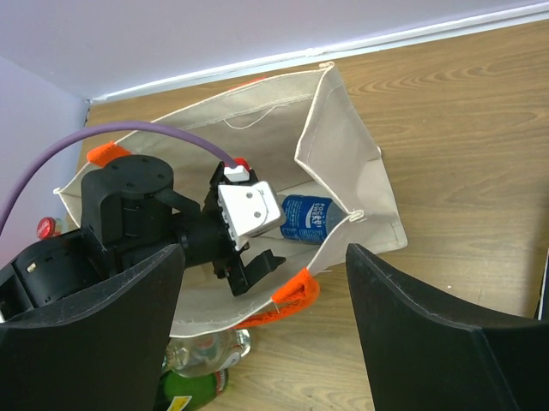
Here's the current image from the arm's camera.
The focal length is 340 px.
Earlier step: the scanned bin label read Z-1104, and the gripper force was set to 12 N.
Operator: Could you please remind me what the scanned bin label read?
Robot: It read Z-1104.
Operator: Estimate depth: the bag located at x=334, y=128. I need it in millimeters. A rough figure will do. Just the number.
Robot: 303
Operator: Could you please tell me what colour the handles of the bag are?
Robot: The handles of the bag are orange.
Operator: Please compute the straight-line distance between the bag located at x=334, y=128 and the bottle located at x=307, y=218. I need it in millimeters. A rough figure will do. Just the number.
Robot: 166
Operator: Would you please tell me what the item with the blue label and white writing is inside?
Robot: It is inside the open, pale fabric bag.
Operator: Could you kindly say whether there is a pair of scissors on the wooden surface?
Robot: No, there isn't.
